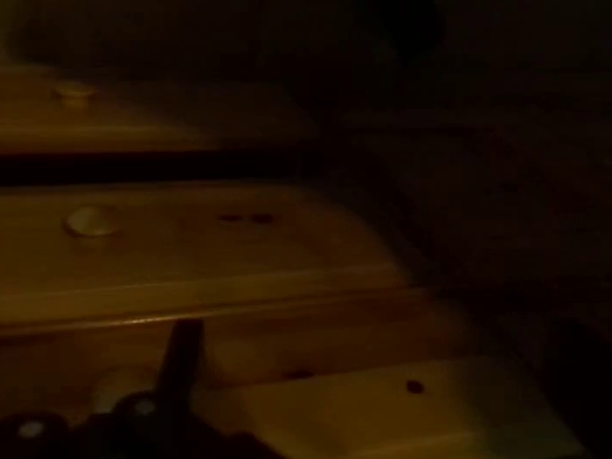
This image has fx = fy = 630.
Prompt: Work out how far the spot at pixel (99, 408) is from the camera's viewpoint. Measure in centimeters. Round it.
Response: Roughly 33cm.

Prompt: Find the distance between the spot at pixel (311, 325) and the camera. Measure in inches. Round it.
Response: Roughly 18in.

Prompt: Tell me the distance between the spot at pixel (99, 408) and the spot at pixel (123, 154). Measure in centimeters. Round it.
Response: Roughly 34cm.

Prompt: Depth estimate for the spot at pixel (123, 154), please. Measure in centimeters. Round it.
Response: Roughly 62cm.

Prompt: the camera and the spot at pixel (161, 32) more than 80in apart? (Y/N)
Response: N.

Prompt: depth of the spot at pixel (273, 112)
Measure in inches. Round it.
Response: Roughly 30in.

